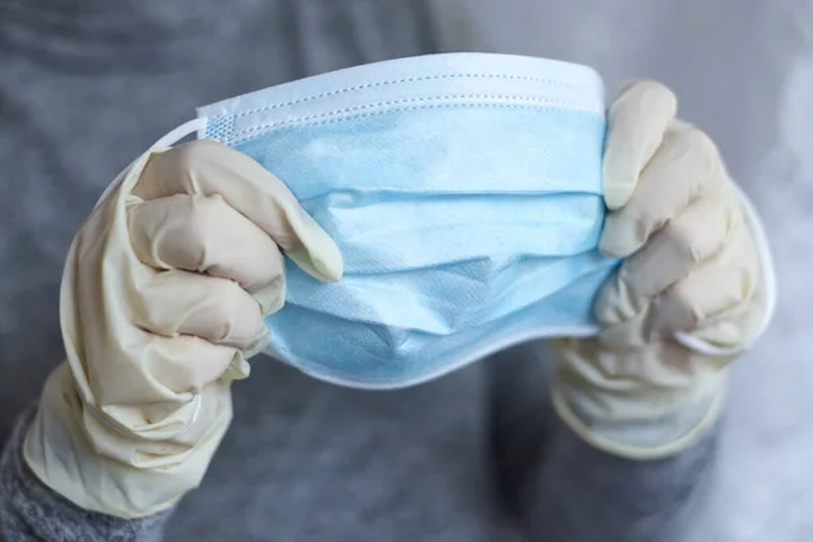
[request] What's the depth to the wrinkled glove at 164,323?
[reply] Around 505 mm.
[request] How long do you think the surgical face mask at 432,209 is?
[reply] Around 172 mm.
